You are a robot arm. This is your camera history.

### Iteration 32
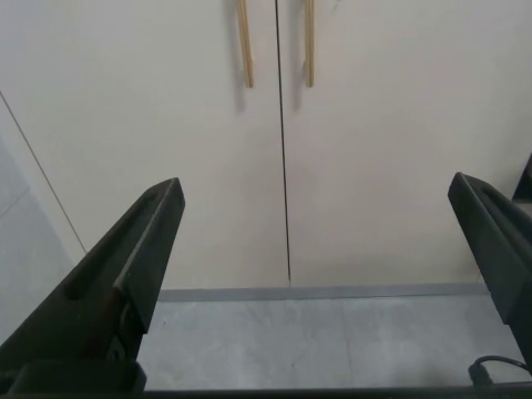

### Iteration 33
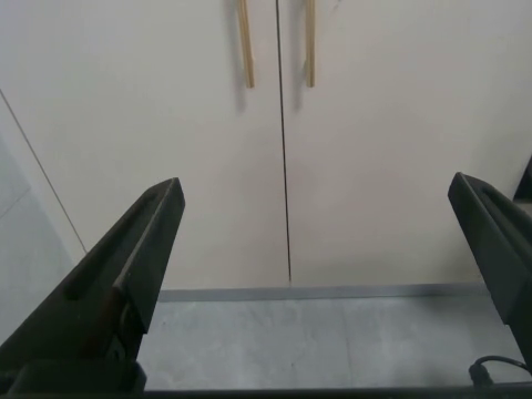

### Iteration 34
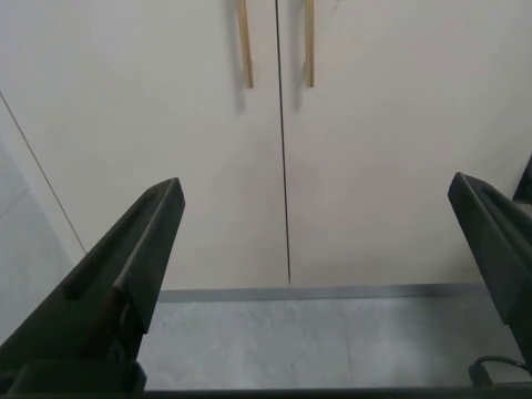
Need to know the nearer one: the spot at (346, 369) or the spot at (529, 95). The spot at (529, 95)
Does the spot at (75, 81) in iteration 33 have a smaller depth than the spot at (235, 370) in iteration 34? Yes
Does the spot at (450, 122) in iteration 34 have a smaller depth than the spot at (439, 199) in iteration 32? Yes
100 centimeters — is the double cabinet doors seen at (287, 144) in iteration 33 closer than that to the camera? Yes
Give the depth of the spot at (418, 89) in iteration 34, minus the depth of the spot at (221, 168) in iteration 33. -9.9 centimeters
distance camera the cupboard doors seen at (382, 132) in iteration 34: 55.8 centimeters
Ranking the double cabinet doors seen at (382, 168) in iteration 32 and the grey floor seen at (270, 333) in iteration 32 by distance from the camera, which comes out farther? The grey floor
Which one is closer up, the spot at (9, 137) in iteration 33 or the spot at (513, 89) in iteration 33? The spot at (513, 89) in iteration 33
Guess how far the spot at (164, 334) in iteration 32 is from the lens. 83.8 centimeters
